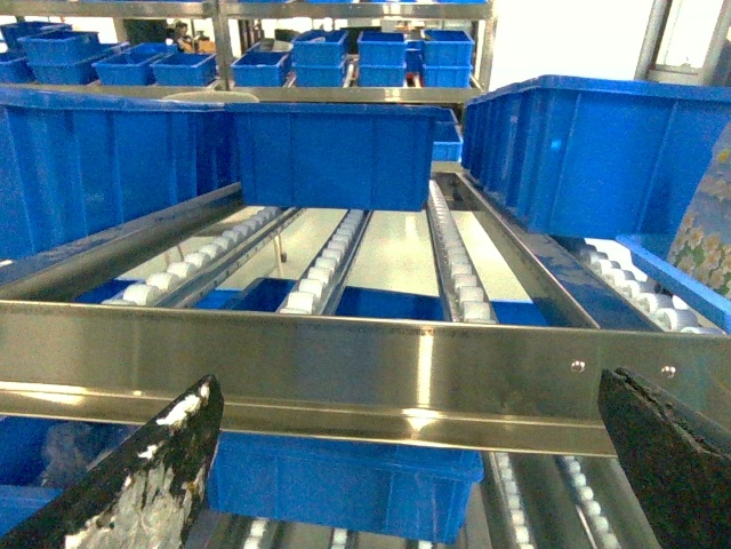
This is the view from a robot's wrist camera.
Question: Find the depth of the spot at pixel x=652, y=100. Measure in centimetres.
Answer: 49.1 cm, roughly.

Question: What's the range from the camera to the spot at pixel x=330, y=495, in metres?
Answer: Roughly 0.719 m.

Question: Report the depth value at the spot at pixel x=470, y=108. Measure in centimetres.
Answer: Close to 93.3 cm.

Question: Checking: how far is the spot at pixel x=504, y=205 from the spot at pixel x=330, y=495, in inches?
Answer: Roughly 20.3 in in a straight line.

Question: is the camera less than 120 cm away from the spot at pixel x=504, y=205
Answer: yes

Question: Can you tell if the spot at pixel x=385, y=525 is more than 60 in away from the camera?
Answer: no

